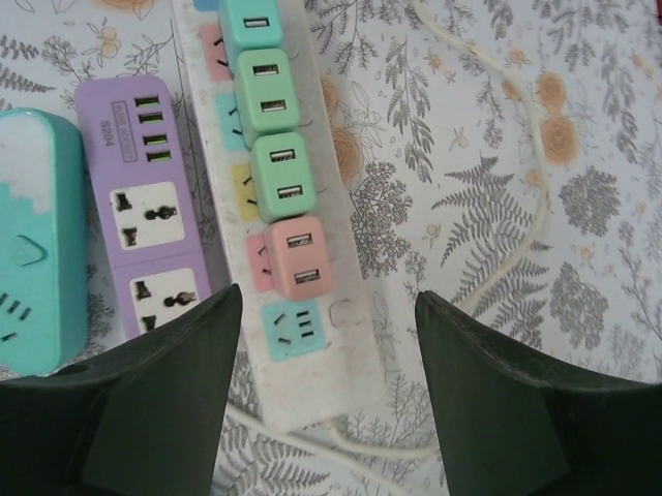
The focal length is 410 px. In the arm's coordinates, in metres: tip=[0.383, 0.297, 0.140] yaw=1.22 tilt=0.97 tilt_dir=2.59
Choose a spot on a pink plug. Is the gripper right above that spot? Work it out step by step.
Pink plug: pixel (295, 259)
Spot straight below the gripper: (300, 293)
Gap right in the image ≈ -0.003 m
Gap up in the image ≈ 0.016 m
Image right, in the arm's axes = (cos(yaw), sin(yaw)) = (cos(1.22), sin(1.22)) = (0.344, 0.939)
Image up, in the arm's axes = (-sin(yaw), cos(yaw)) = (-0.939, 0.344)
Move = gap right × image right + gap up × image up = -0.003 × (0.344, 0.939) + 0.016 × (-0.939, 0.344) = (-0.016, 0.003) m
Target = tip + move = (0.383, 0.297) + (-0.016, 0.003) = (0.367, 0.300) m
Length of the move = √((-0.016)² + 0.003²) = 0.016 m
Lined up (within 0.02 m)? 0.016 < 0.02, so yes
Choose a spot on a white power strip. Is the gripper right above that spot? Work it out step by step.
White power strip: pixel (311, 388)
Spot straight below the gripper: (300, 293)
Gap right in the image ≈ 0.017 m
Gap up in the image ≈ -0.058 m
Image right, in the arm's axes = (cos(yaw), sin(yaw)) = (cos(1.22), sin(1.22)) = (0.344, 0.939)
Image up, in the arm's axes = (-sin(yaw), cos(yaw)) = (-0.939, 0.344)
Move = gap right × image right + gap up × image up = 0.017 × (0.344, 0.939) + (-0.058) × (-0.939, 0.344) = (0.060, -0.004) m
Target = tip + move = (0.383, 0.297) + (0.060, -0.004) = (0.443, 0.293) m
Length of the move = √(0.060² + (-0.004)²) = 0.060 m
Lined up (within 0.02 m)? 0.060 ≥ 0.02, so no
